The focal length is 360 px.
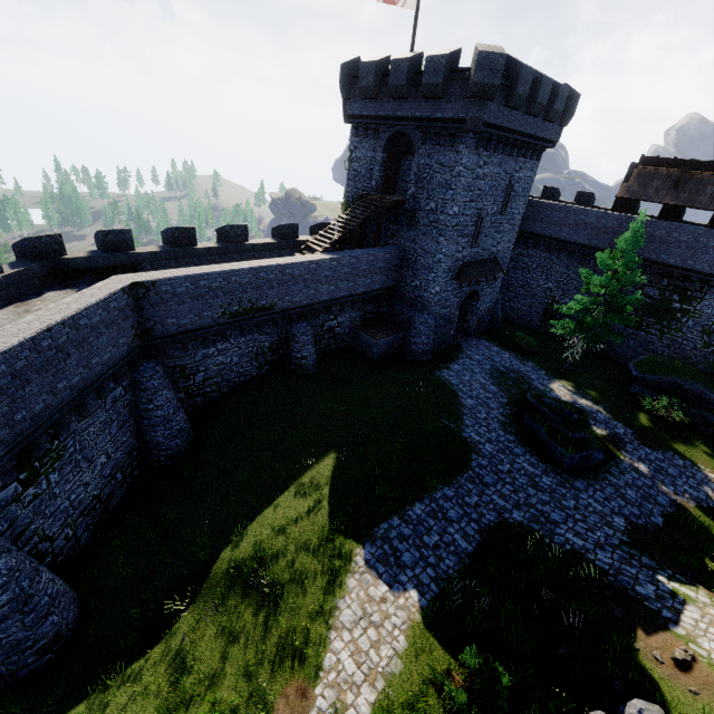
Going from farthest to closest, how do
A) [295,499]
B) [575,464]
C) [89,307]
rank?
[575,464] > [295,499] > [89,307]

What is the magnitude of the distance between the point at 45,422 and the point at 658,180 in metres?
36.9

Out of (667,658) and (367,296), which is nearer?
(667,658)

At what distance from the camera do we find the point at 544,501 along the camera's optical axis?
14.7m

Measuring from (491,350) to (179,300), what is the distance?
21.8 metres

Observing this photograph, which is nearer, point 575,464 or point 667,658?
point 667,658

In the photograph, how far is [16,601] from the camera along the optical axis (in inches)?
383

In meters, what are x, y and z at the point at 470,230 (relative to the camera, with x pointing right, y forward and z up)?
(7.38, 23.27, 8.25)

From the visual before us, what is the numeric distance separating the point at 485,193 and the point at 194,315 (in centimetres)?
1881

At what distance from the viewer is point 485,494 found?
49.4ft

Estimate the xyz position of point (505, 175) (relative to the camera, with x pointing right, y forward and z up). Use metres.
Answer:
(9.72, 23.30, 11.83)

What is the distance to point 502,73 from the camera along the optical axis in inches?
680

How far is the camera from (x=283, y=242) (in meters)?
22.5

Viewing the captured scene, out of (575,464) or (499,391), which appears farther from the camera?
(499,391)

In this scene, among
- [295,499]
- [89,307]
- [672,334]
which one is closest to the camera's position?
[89,307]

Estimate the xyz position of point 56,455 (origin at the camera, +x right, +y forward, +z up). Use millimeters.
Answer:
(-10100, 11992, -3317)

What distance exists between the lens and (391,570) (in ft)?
39.2

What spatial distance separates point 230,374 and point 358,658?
1425cm

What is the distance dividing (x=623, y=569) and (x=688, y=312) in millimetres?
22652

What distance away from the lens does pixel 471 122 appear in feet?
61.1

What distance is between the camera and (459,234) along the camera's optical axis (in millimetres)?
22609

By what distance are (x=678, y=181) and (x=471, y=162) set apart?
15743 mm

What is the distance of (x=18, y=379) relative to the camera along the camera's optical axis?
9766 mm
